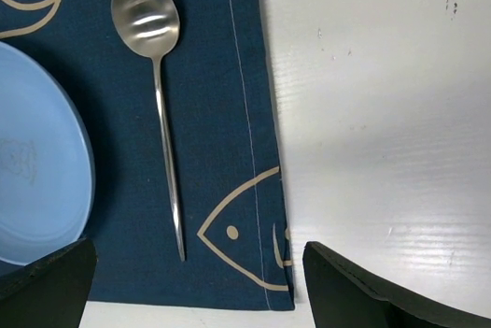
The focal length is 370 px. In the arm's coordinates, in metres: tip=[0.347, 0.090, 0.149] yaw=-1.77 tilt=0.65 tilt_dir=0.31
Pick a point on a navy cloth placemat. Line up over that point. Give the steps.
Navy cloth placemat: pixel (55, 20)
Where the gripper would land: (267, 176)
Error right in the picture ~ -0.174 m
Error up in the picture ~ 0.112 m
Picture right, in the arm's axes = (cos(yaw), sin(yaw)) = (cos(-1.77), sin(-1.77)) = (-0.198, -0.980)
Picture up, in the arm's axes = (-sin(yaw), cos(yaw)) = (0.980, -0.198)
Move = error right * picture right + error up * picture up = -0.174 * (-0.198, -0.980) + 0.112 * (0.980, -0.198) = (0.144, 0.148) m
New position = tip + move = (0.347, 0.090) + (0.144, 0.148) = (0.491, 0.238) m
Length of the move = sqrt(0.144**2 + 0.148**2) = 0.206 m
Lined up before the move (within 0.02 m)? 0.206 >= 0.02, so no
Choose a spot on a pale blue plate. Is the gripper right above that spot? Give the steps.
Pale blue plate: pixel (3, 148)
Where the gripper would land: (267, 176)
Error right in the picture ~ -0.249 m
Error up in the picture ~ 0.007 m
Picture right, in the arm's axes = (cos(yaw), sin(yaw)) = (cos(-1.77), sin(-1.77)) = (-0.198, -0.980)
Picture up, in the arm's axes = (-sin(yaw), cos(yaw)) = (0.980, -0.198)
Move = error right * picture right + error up * picture up = -0.249 * (-0.198, -0.980) + 0.007 * (0.980, -0.198) = (0.056, 0.243) m
New position = tip + move = (0.347, 0.090) + (0.056, 0.243) = (0.403, 0.333) m
Length of the move = sqrt(0.056**2 + 0.243**2) = 0.249 m
Lined up (within 0.02 m)? 0.249 >= 0.02, so no
